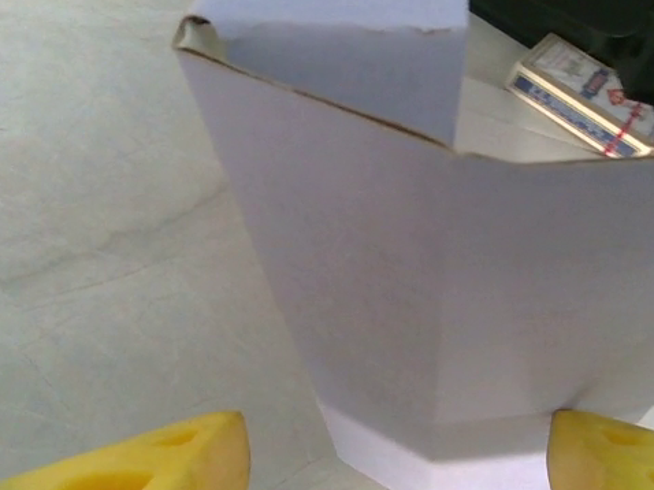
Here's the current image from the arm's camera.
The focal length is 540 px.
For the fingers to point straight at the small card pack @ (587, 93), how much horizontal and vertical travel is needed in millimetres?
113 mm to the right, 11 mm up.
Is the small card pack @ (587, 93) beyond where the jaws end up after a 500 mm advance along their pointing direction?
No.
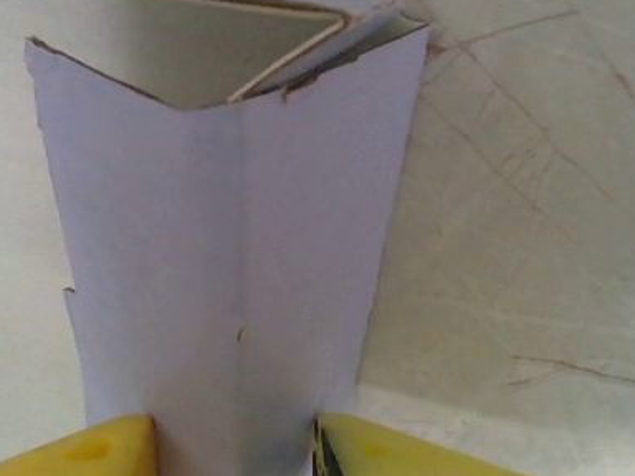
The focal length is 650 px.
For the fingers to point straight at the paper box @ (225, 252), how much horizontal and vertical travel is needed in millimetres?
1 mm to the left, 38 mm up.
